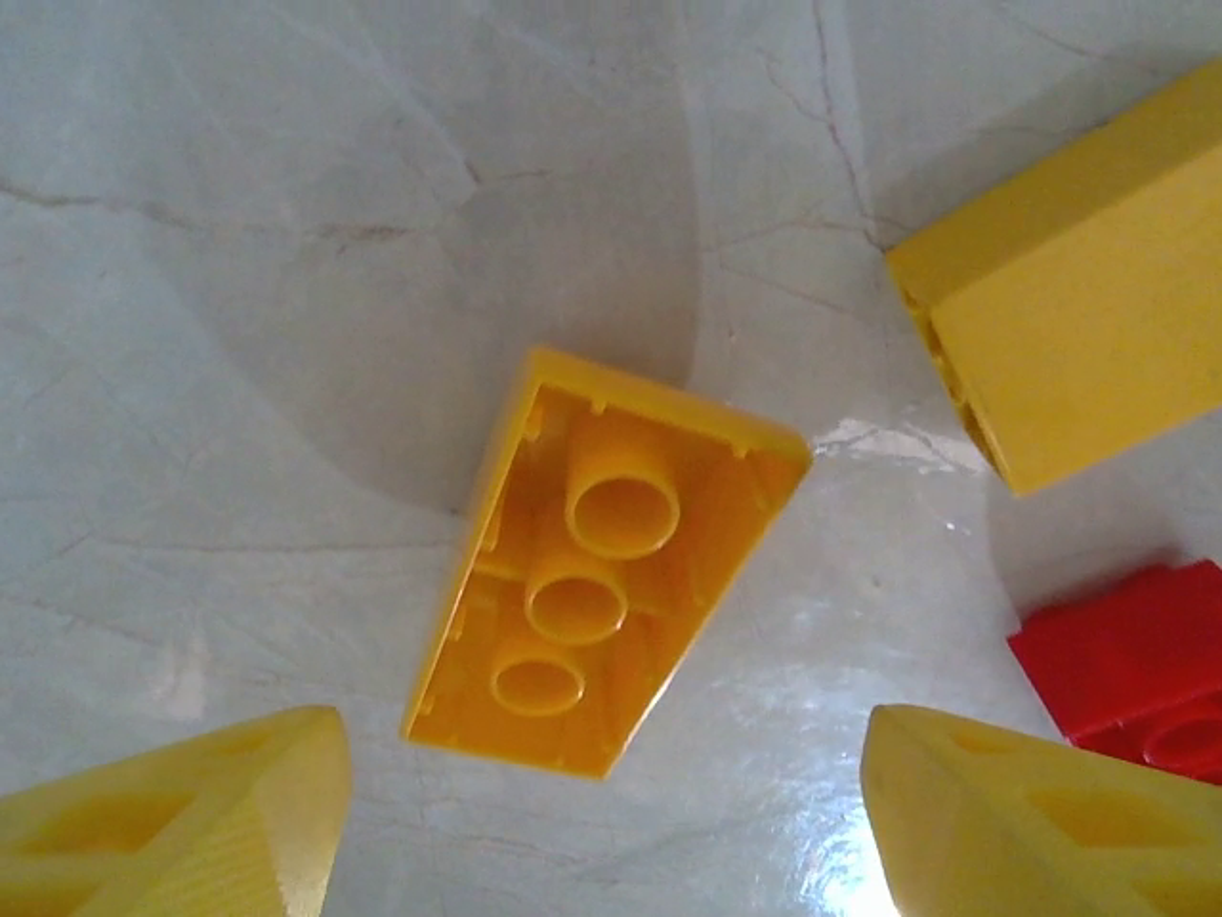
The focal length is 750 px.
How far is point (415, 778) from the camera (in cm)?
15.1
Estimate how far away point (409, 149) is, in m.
0.082
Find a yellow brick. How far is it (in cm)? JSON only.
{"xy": [1062, 297], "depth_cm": 7.7}
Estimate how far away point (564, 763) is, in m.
0.110
